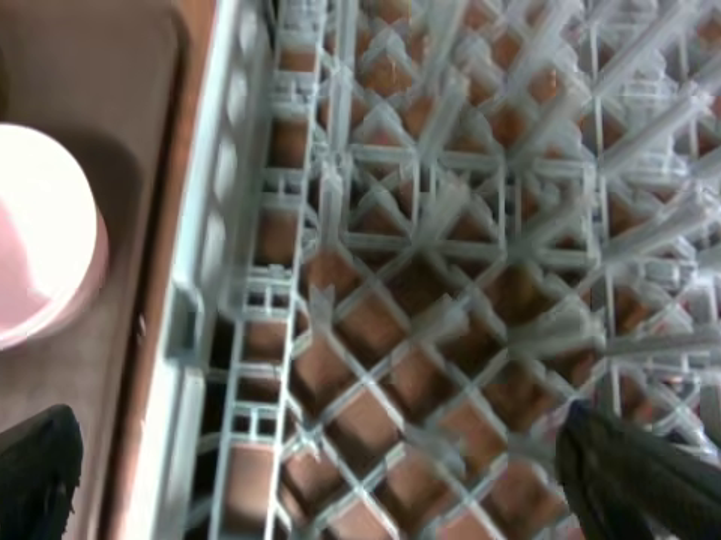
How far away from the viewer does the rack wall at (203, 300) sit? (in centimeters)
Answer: Close to 19.9 centimeters.
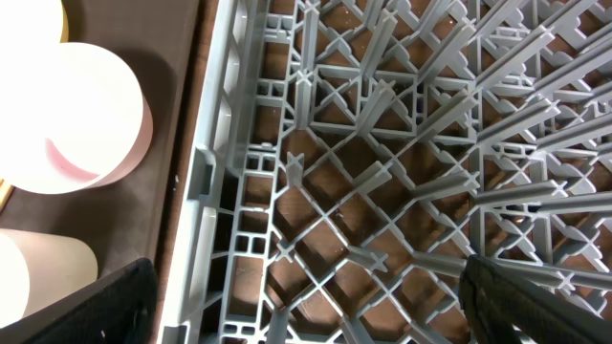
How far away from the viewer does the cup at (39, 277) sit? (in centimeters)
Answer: Close to 18.3 centimeters.
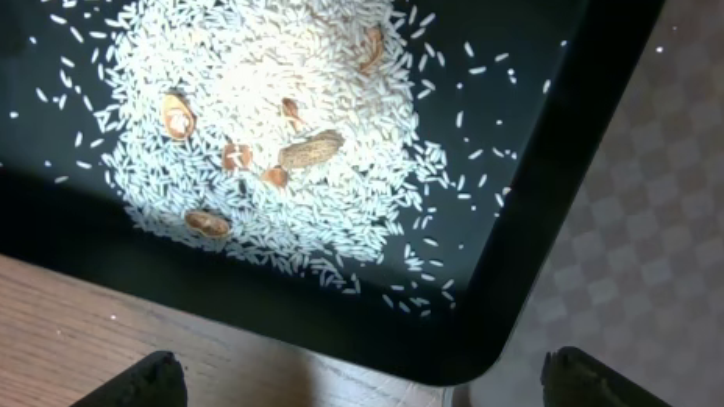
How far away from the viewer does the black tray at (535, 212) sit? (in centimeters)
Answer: Close to 20.8 centimeters.
